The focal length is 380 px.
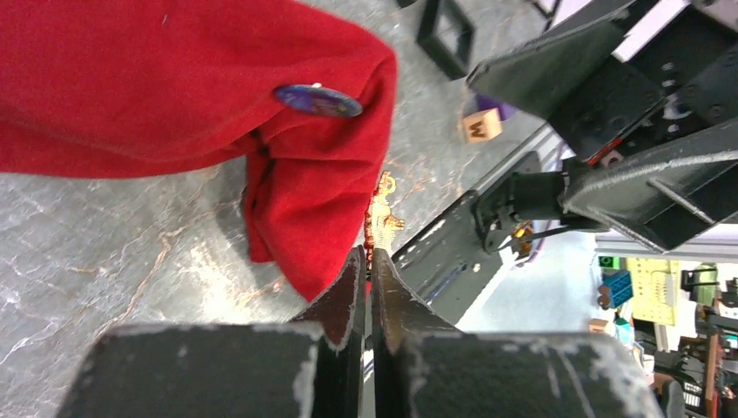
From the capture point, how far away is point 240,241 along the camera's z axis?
251 mm

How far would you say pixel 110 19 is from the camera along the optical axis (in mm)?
158

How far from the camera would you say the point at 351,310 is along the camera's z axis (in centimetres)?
8.6

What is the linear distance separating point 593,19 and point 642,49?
4.4 cm

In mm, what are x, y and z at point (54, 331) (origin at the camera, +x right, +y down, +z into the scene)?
(-158, 60, 184)

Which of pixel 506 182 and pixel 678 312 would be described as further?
pixel 678 312

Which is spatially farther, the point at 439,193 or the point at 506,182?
the point at 506,182

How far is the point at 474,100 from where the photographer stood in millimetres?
460

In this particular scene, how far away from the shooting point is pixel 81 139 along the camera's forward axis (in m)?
0.155

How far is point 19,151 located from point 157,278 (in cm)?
8.9

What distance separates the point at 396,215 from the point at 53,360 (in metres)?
0.259

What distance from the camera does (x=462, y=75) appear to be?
41.2 centimetres

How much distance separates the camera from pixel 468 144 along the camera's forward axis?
44.9 cm

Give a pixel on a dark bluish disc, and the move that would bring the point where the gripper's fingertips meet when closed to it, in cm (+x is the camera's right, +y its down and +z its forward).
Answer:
(318, 100), offset (-2.5, -7.0, 2.8)

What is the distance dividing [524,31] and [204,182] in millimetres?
531

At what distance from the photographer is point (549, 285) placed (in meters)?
0.603

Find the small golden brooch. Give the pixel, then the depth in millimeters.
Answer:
[381, 219], 147 millimeters

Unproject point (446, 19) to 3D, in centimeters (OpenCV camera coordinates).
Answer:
(7.6, -20.5, 40.2)

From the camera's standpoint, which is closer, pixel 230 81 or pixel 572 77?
pixel 230 81
